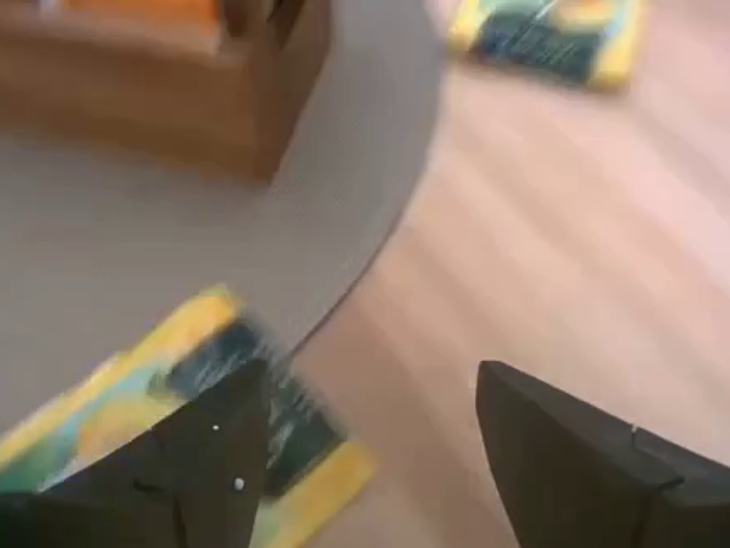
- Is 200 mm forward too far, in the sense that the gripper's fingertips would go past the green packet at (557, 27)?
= yes
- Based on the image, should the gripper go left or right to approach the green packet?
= right
